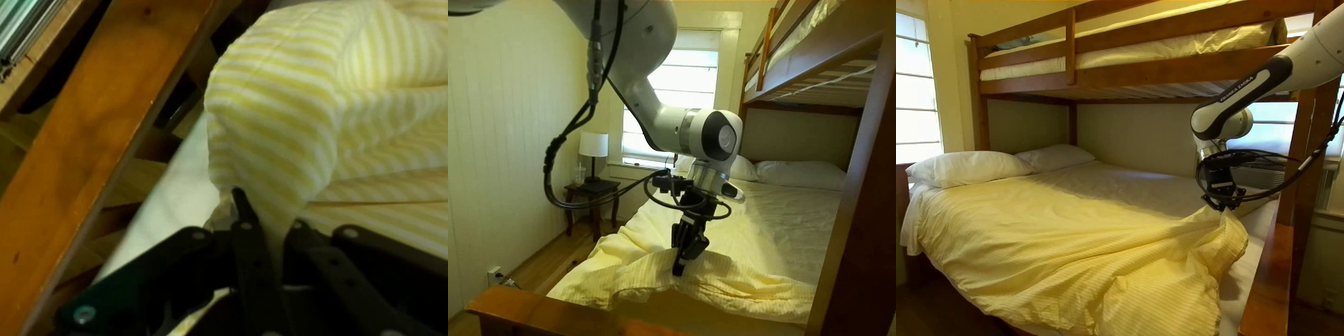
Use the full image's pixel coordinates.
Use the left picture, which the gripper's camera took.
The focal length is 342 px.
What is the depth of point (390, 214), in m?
0.181
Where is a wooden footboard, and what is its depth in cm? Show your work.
Pixel: (77, 163)
Endpoints: (34, 140), (109, 187)
Size in the image = sqrt((109 - 34)^2 + (187 - 140)^2) = 89 px
Actual size: about 6.6 cm
Distance from the camera = focal length * actual size / size in the image = 342 * 6.6 / 89 = 25.4 cm
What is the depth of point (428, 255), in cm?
10.8
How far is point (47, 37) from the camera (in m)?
0.459
